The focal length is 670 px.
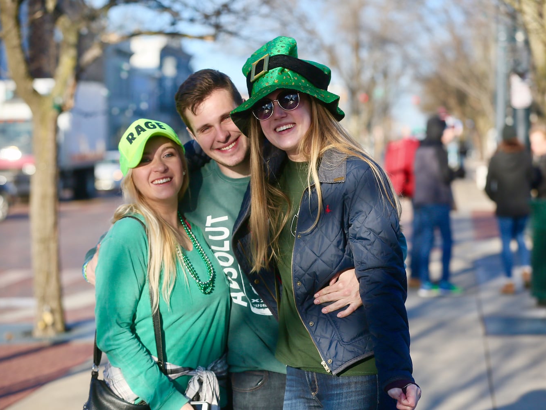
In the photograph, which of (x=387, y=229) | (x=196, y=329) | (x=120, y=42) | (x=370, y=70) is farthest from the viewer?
(x=370, y=70)

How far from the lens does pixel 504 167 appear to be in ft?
25.5

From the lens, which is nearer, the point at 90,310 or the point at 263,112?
the point at 263,112

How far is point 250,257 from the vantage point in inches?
95.3

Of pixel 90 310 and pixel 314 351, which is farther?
pixel 90 310

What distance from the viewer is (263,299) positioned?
8.15ft

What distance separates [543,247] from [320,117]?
5.31 m

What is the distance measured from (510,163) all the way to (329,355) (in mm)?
6231

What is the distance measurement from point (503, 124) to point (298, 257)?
12840 mm

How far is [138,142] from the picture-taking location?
2436mm

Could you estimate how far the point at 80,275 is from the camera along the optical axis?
10.1m

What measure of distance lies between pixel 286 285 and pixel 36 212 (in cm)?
469

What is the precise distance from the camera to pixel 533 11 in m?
5.77

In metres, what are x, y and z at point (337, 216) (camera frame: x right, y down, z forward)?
(0.21, 0.04, 2.14)

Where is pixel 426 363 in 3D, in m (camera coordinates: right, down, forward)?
(1.22, 1.26, 5.29)

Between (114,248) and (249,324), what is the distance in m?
0.65

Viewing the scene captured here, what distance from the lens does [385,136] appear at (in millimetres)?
57317

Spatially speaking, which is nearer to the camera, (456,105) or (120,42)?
(120,42)

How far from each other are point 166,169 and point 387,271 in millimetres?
953

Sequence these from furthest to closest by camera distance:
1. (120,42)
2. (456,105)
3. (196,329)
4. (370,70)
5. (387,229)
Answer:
(456,105) > (370,70) > (120,42) > (196,329) > (387,229)

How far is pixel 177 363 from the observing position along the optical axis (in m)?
2.41

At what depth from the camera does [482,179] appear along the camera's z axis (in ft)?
67.7

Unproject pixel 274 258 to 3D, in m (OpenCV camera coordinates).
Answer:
(0.00, 0.19, 2.37)
